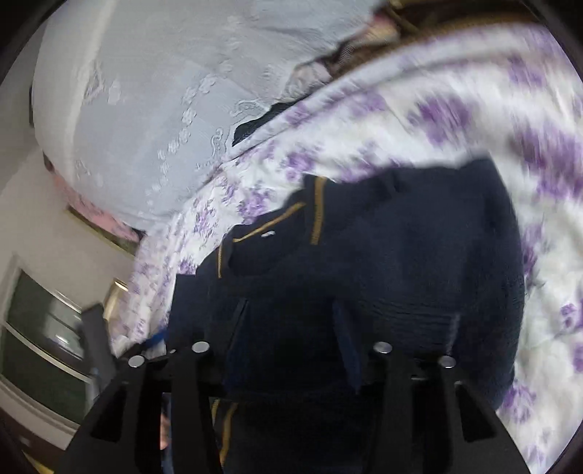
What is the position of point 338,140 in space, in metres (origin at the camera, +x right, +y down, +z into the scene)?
(0.043, -0.101, 0.193)

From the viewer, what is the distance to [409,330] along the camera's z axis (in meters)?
0.09

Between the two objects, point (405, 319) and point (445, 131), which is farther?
point (445, 131)

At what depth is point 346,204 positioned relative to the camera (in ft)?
0.53

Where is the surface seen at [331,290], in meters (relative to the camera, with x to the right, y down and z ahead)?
(0.022, 0.025, 0.131)

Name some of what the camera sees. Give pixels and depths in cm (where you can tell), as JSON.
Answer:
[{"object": "embroidered white cover", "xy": [164, 109], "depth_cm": 42.7}, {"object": "window", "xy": [40, 328]}]

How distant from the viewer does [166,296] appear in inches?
13.97

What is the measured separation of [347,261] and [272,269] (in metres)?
0.07

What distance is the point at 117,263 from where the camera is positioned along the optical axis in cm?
134.6

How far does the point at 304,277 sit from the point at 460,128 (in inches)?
6.01

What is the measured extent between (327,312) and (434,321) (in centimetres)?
6.2

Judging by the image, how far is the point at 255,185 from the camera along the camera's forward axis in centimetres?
28.9

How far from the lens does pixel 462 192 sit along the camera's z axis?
0.297 feet

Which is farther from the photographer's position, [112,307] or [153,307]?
[112,307]

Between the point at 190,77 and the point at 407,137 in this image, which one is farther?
the point at 190,77

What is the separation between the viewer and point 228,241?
26.0cm

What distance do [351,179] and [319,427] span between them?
0.18 metres

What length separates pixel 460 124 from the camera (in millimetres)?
102
